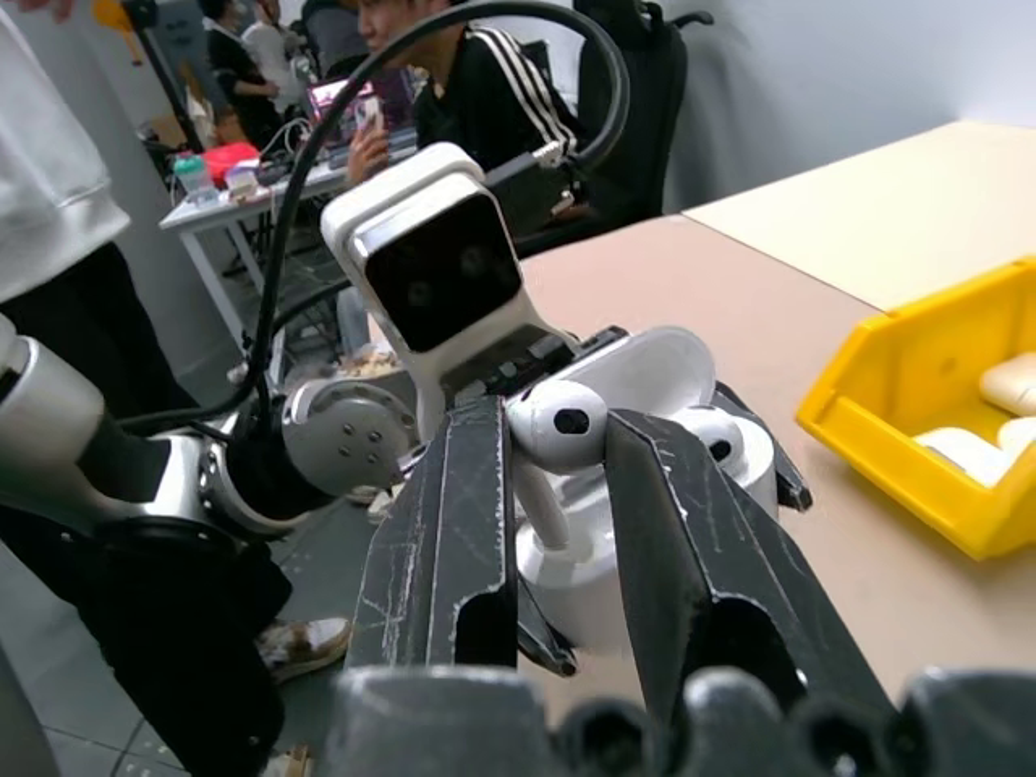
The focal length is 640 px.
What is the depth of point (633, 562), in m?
0.080
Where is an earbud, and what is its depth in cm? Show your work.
Pixel: (559, 420)
Opposite edges: (557, 381), (557, 473)
Span in pixels = 473 - 381 = 92 px
Actual span ≈ 1.5 cm
Distance from the camera = focal length · actual span / span in pixels = 640 · 1.5 / 92 = 10.4 cm
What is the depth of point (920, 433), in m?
0.348
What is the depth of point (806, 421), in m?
0.344
